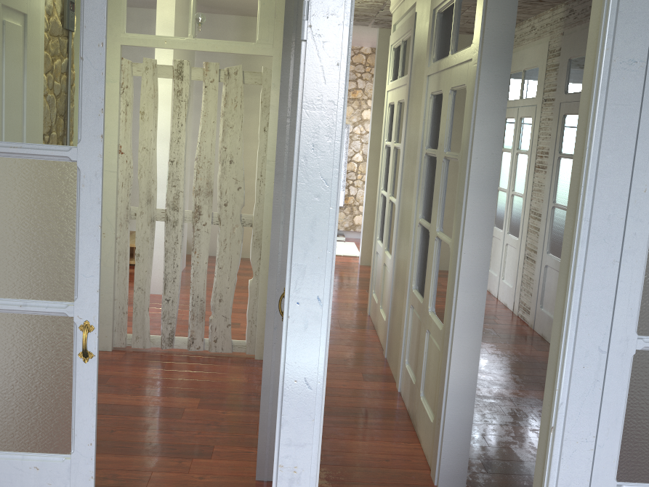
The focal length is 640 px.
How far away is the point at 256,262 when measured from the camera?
468 cm

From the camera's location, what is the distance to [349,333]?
552 centimetres

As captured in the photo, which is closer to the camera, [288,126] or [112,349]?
[288,126]

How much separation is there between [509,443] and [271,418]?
150cm

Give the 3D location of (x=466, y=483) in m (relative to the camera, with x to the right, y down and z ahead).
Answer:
(0.71, 1.20, 3.30)

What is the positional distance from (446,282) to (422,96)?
156 inches

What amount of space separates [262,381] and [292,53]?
1531 millimetres

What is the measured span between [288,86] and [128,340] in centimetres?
271

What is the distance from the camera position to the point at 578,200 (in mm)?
1814

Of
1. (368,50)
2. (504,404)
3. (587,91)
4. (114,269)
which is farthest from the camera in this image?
(368,50)

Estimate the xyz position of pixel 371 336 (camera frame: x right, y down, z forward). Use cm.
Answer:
(40, 78, 550)

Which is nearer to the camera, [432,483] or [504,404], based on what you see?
[432,483]

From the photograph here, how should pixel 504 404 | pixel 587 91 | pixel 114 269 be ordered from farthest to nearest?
pixel 114 269
pixel 504 404
pixel 587 91

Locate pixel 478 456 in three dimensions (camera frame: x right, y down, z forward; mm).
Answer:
(842, 1160, 3589)

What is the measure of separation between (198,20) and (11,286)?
5.52m

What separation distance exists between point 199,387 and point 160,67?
7.19 ft

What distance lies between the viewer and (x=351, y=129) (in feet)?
32.9

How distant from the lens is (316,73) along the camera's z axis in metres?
1.68

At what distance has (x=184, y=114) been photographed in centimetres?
447

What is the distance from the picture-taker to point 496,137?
293cm

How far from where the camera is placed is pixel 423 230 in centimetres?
422

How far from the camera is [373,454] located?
3.51 m

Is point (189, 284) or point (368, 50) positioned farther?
point (368, 50)
